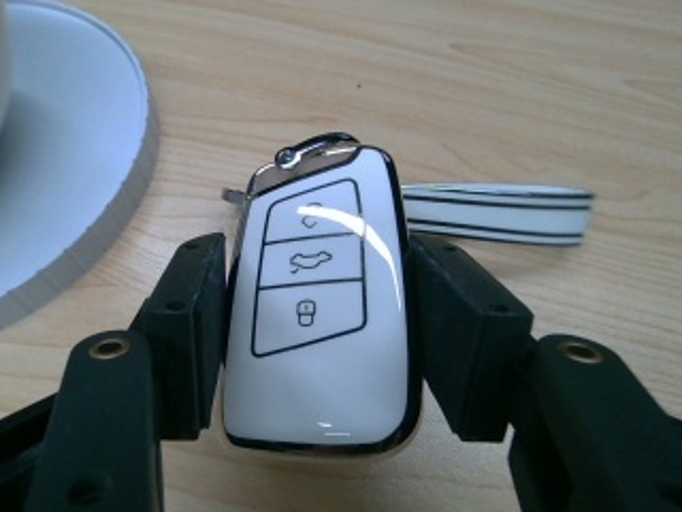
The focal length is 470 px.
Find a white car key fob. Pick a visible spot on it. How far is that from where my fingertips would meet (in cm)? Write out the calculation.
Where the fingertips would meet: at (315, 282), depth ≈ 11.2 cm
White car key fob: at (320, 387), depth ≈ 8.8 cm
Ahead = object depth − fingertip depth = 8.8 − 11.2 = -2.4 cm
Right of the fingertips ≈ -0.1 cm
Down from the fingertips ≈ 1.8 cm
Distance = √(ahead² + right² + down²) = √((-2.4)² + (-0.1)² + 1.8²) = 3.0 cm
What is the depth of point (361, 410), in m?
0.085
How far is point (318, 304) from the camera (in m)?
0.096
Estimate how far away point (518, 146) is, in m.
0.183
